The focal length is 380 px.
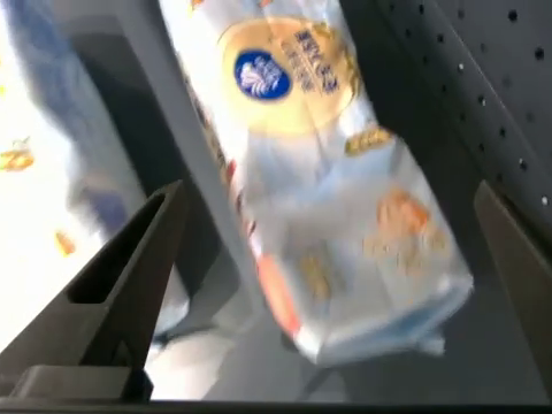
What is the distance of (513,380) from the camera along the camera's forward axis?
0.784 feet

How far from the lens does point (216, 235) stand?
0.798 feet

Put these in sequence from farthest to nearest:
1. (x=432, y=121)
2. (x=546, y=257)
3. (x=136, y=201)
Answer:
(x=432, y=121), (x=136, y=201), (x=546, y=257)

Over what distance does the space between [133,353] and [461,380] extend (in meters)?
0.227

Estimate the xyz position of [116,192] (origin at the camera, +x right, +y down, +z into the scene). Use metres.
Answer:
(-0.068, -0.006, 0.165)

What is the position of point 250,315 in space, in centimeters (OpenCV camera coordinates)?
(-1.6, 6.7, 23.4)

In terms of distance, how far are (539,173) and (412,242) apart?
149 millimetres

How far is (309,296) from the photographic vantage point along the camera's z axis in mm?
133

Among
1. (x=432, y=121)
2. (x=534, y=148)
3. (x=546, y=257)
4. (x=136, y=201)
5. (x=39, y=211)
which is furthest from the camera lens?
(x=432, y=121)

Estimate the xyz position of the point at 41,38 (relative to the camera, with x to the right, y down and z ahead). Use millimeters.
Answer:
(-102, -74, 170)

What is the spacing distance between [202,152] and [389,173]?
14.5 cm

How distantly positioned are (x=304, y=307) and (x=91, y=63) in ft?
0.757

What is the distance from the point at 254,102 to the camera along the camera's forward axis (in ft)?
0.493

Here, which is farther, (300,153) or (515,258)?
(300,153)

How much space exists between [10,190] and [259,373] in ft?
0.536

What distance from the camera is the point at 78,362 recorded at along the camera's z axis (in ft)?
0.216

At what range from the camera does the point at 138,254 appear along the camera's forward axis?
91 millimetres

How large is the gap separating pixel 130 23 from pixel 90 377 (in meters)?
0.269

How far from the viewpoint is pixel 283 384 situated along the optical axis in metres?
0.228

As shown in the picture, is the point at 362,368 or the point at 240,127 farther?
the point at 362,368

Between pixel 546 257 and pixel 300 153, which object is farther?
pixel 300 153

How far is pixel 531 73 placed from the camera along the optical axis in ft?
0.685

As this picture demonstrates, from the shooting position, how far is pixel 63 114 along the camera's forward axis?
0.516 feet
